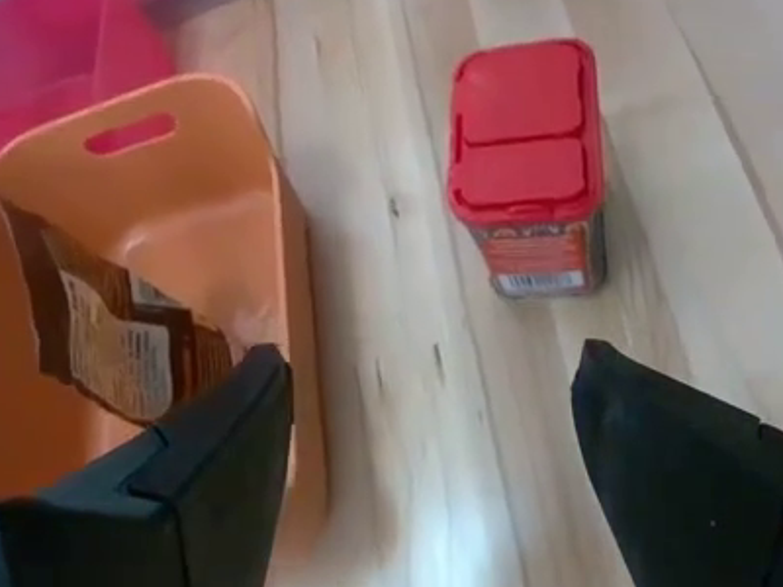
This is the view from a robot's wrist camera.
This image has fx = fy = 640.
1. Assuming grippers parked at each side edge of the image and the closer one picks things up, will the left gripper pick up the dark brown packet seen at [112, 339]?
Yes.
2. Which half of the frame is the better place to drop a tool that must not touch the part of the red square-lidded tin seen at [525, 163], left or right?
Left.
